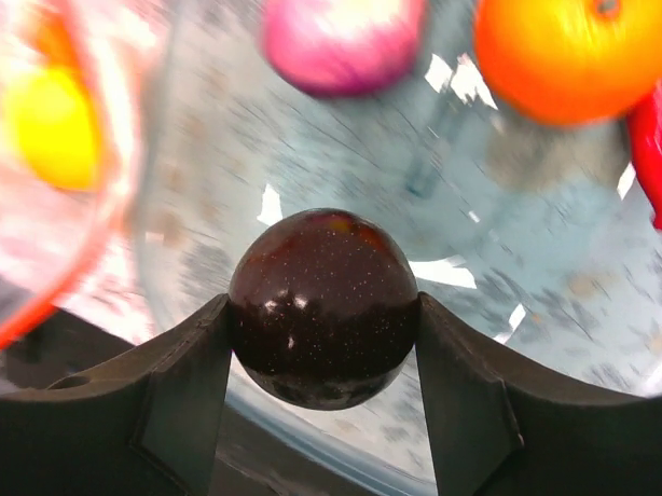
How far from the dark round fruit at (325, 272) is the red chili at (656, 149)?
Approximately 15.7 cm
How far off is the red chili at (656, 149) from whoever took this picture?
Approximately 17.7 cm
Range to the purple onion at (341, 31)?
Approximately 17.6 cm
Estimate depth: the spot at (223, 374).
Approximately 12.5 cm
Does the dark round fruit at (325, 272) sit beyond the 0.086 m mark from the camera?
Yes
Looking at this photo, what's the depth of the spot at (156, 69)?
Approximately 29.2 cm
